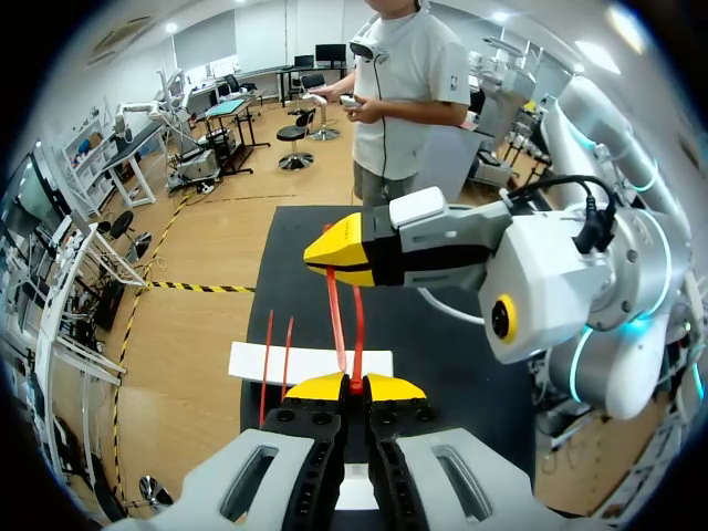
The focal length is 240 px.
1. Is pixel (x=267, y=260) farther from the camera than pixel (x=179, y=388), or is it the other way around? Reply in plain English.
For pixel (x=267, y=260) versus pixel (x=179, y=388), the deeper object is pixel (x=179, y=388).
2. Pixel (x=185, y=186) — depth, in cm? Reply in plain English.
Relative to the camera, pixel (x=185, y=186) sits at a depth of 196.0 centimetres.
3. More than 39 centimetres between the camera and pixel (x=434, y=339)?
yes
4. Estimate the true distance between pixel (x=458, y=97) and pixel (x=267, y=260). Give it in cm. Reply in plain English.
The actual distance between pixel (x=458, y=97) and pixel (x=267, y=260) is close to 68.9 centimetres.
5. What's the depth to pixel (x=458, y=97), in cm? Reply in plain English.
Pixel (x=458, y=97) has a depth from the camera of 46.1 centimetres.
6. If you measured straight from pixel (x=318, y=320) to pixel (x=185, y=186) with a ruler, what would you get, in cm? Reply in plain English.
Pixel (x=185, y=186) lies at a distance from pixel (x=318, y=320) of about 259.5 centimetres.
